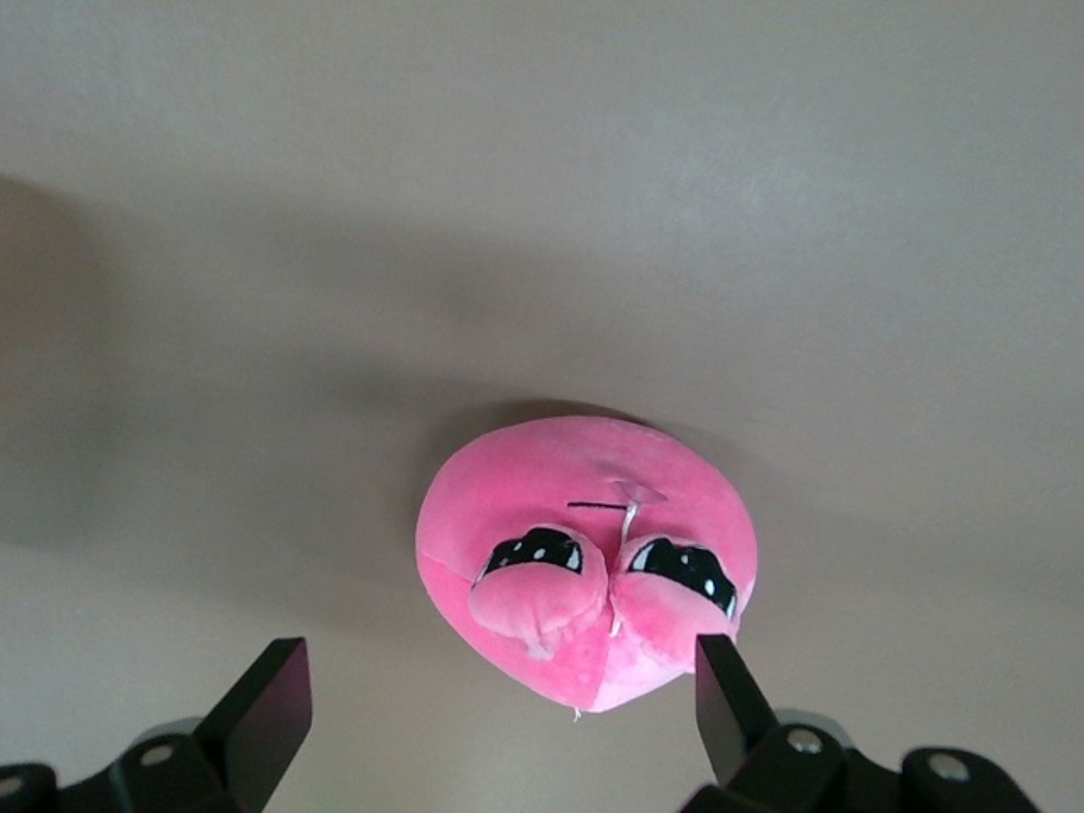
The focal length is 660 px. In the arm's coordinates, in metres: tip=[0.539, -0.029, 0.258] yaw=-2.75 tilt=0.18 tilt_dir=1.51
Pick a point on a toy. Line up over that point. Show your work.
Toy: at (585, 549)
Where the gripper would land: (551, 415)
Offset right in the image ≈ 0.019 m
Offset up in the image ≈ -0.027 m
Image right, in the arm's axes = (cos(yaw), sin(yaw)) = (cos(-2.75), sin(-2.75)) = (-0.924, -0.382)
Image up, in the arm's axes = (-sin(yaw), cos(yaw)) = (0.382, -0.924)
Move = offset right × image right + offset up × image up = 0.019 × (-0.924, -0.382) + (-0.027) × (0.382, -0.924) = (-0.028, 0.018) m
Goal = tip + move = (0.539, -0.029) + (-0.028, 0.018) = (0.511, -0.011) m
Length of the move = √((-0.028)² + 0.018²) = 0.033 m
Lined up before moving (within 0.02 m)? 0.033 ≥ 0.02, so no
